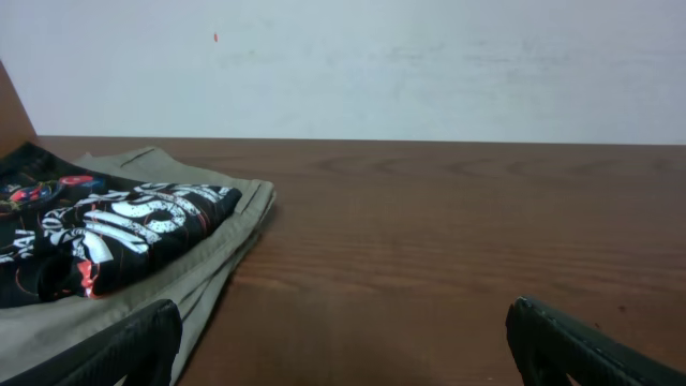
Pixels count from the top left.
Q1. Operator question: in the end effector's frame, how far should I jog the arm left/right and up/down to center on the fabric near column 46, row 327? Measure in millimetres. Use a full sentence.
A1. In the end effector's frame, pointing the fingers straight at the fabric near column 46, row 327 calls for a shift of 181 mm left and 93 mm down.

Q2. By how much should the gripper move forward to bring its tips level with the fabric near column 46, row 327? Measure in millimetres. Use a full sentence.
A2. Only counting the approach direction, the fabric near column 46, row 327 is forward of the fingertip plane by 81 mm.

